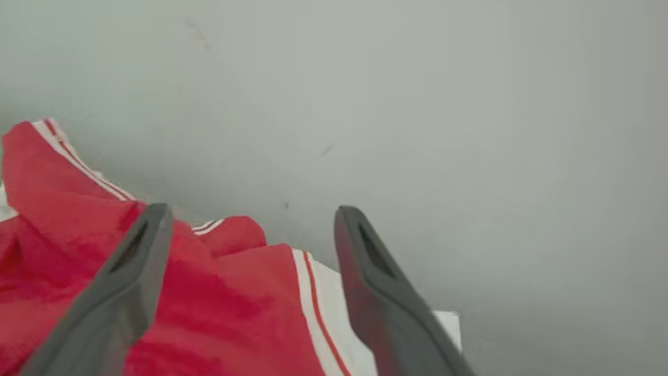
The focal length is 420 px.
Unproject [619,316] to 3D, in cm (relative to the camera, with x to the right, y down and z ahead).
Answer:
(26.9, 12.2, 45.8)

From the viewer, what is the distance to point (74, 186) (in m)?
0.240

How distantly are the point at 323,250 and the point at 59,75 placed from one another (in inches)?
15.76

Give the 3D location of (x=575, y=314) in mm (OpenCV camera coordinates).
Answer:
(236, 125, 471)

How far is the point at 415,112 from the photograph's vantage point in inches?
15.50

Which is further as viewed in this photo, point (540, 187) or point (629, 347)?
point (629, 347)

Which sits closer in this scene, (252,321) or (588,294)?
(252,321)

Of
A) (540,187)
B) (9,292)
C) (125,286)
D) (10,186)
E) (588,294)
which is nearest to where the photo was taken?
(125,286)

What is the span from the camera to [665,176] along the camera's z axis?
1.221 feet

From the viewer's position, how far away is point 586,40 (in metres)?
0.331

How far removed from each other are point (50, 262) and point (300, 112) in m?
0.269

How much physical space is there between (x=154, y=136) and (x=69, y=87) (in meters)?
0.136

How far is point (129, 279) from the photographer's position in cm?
7.6

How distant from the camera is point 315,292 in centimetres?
29.6

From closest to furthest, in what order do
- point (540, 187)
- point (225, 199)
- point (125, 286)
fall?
point (125, 286) → point (540, 187) → point (225, 199)

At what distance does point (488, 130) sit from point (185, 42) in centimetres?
30.1

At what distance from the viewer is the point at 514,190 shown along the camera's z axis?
1.350 feet

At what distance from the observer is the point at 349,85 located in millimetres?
395

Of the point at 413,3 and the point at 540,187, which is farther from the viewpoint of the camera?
the point at 540,187

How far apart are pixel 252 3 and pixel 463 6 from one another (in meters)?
0.179

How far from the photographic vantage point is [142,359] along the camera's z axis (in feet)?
0.699

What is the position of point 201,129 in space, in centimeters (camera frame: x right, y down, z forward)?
(-15.2, -6.7, 46.7)

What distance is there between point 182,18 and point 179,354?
0.321m
